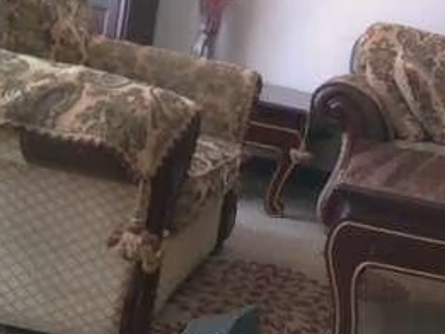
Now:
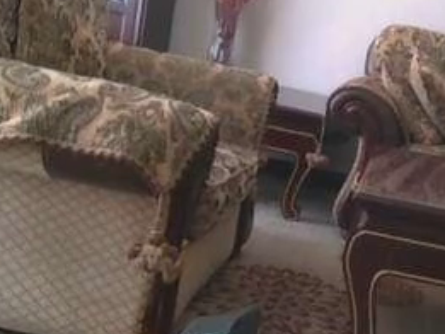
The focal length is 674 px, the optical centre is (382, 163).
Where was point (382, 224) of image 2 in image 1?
[365, 215]
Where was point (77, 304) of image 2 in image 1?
[55, 294]
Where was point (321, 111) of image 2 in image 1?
[305, 107]
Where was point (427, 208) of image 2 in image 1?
[409, 199]
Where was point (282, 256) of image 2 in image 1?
[265, 251]
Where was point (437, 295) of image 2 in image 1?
[420, 291]
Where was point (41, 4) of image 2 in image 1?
out of view
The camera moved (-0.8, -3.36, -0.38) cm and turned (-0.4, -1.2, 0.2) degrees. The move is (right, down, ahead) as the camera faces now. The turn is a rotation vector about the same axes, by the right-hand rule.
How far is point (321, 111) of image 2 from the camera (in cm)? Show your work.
Match in image 1: (305, 107)
Lens distortion: small
With the camera's turn undone = (305, 107) rotated by (0.4, 1.2, -0.2) degrees = (319, 103)
Parallax in y = 103 - 111 = -8 px, too small to triangulate
Estimated depth: about 305.4 cm
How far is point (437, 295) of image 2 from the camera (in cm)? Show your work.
Match in image 1: (420, 291)
Lens distortion: small
With the camera's turn undone = (420, 291) rotated by (0.4, 1.2, -0.2) degrees = (435, 286)
Parallax in y = 286 - 295 = -9 px, too small to triangulate
Estimated depth: about 251.4 cm
